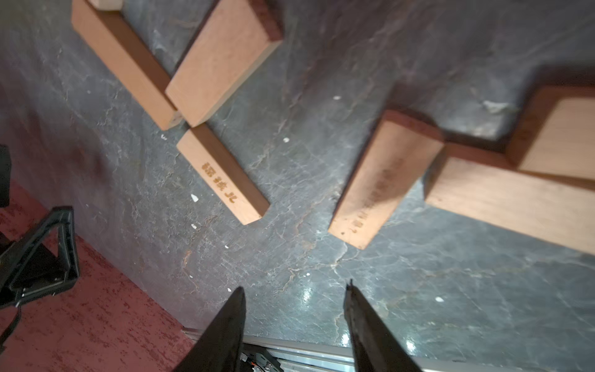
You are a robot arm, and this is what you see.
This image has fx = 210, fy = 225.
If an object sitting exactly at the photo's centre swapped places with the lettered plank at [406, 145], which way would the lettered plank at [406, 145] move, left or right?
left

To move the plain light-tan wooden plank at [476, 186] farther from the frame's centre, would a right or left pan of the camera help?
left

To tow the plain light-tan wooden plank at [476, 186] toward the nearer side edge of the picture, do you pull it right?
yes

